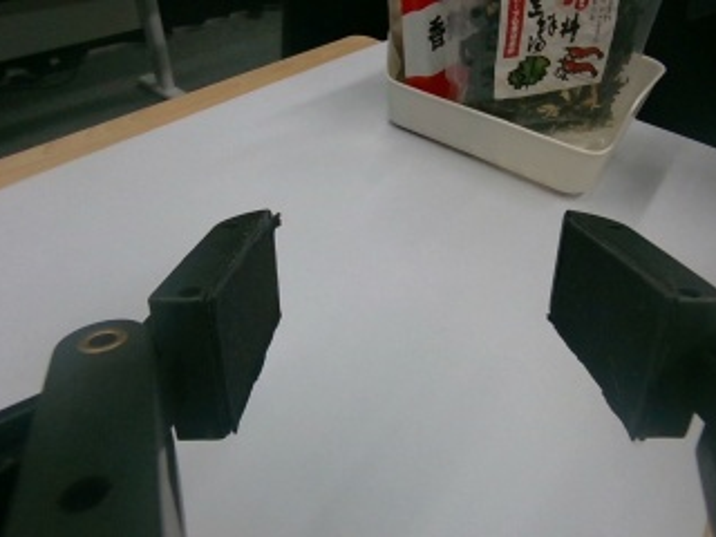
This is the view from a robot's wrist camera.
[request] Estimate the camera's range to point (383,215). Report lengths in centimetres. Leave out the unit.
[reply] 39.3
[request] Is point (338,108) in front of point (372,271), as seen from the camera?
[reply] No.
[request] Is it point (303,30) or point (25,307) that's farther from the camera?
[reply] point (303,30)
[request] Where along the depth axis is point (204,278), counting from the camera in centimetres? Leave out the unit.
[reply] 8.0
